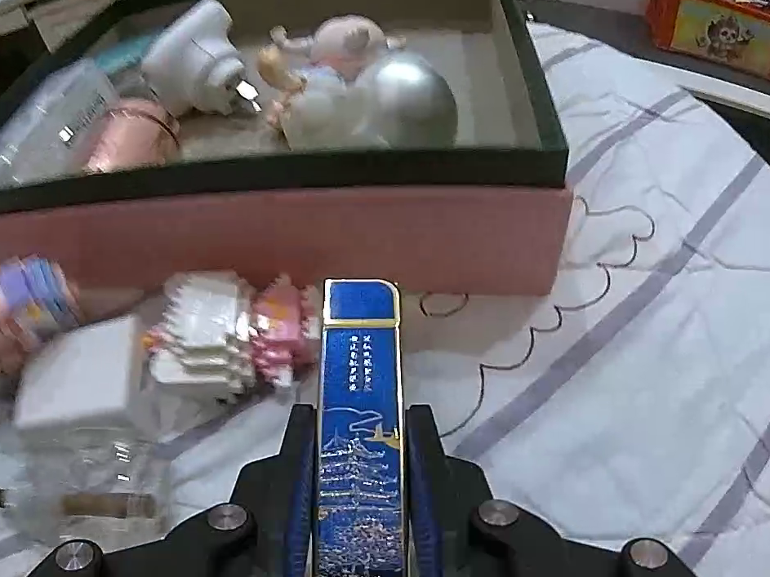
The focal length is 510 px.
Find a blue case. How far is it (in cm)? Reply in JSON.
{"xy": [359, 537], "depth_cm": 9.3}
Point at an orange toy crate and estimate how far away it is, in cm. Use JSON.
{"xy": [686, 21], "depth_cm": 77.5}
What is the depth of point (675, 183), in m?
0.184
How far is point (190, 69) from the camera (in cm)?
22.9
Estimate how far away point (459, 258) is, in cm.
15.6
